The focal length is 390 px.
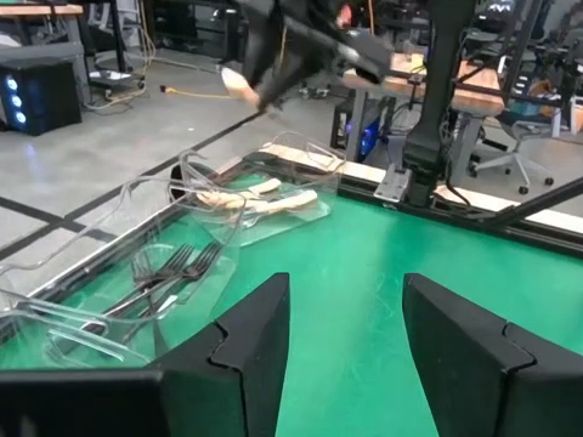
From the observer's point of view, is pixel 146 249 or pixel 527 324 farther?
pixel 146 249

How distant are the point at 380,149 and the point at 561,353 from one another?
2807 millimetres

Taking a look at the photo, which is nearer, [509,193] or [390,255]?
[390,255]

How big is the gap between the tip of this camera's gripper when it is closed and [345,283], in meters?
0.46

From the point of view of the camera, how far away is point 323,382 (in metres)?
0.41

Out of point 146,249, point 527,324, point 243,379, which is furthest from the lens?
point 146,249

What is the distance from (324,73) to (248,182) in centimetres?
44.8

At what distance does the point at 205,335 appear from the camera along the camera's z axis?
70 mm

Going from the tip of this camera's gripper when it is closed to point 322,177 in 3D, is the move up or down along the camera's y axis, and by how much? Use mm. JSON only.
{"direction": "up", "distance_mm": 102}

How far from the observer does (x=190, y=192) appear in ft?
2.28

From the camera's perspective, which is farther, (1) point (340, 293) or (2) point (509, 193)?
(2) point (509, 193)

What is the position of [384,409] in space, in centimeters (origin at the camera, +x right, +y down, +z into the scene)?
(9.4, 19.3, 38.9)

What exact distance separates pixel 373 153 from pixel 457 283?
2196 mm

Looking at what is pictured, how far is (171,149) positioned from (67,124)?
917 millimetres

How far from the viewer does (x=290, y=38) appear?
0.33m

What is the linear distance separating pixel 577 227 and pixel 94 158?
2778mm

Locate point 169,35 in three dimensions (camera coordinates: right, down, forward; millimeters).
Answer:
(-1592, -2391, 5230)

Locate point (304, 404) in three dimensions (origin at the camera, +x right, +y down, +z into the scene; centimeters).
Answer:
(1.3, 18.6, 38.9)

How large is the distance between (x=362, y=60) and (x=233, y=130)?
3.15 m

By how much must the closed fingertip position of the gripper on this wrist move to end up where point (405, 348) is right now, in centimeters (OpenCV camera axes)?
(12.0, 13.6, 35.1)

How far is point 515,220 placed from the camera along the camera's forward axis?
26.95 inches

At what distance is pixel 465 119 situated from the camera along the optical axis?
2082 millimetres

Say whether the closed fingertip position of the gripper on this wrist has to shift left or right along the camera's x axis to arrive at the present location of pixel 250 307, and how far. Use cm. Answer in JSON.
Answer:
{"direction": "left", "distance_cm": 2.4}

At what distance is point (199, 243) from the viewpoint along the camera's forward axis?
1.996 feet

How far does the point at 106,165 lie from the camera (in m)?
2.65

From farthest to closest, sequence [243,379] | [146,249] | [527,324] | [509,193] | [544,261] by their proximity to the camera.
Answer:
[509,193]
[544,261]
[146,249]
[527,324]
[243,379]

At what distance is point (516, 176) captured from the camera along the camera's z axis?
3.04 meters
